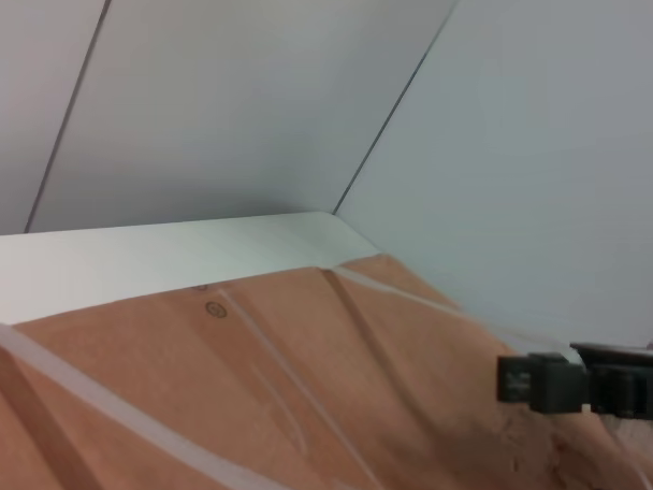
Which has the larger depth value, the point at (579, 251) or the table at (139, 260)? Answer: the point at (579, 251)
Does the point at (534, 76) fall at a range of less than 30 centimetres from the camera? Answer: no
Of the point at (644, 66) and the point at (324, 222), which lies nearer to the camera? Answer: the point at (644, 66)
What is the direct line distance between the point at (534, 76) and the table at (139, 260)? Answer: 47.7 centimetres
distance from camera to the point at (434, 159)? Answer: 83.4 centimetres
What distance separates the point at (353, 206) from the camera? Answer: 91.6 centimetres
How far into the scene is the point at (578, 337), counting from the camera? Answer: 74.4 centimetres
